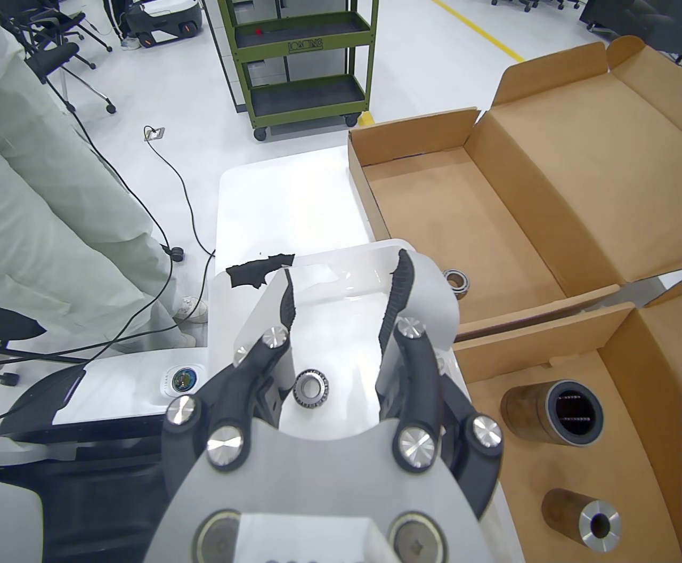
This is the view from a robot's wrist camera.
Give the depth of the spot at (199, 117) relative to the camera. 160.7 cm.
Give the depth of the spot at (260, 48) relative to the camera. 106.7 cm.
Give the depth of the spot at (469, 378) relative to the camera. 25.2 cm.
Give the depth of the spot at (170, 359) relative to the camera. 54.2 cm.
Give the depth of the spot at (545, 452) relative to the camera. 22.2 cm.
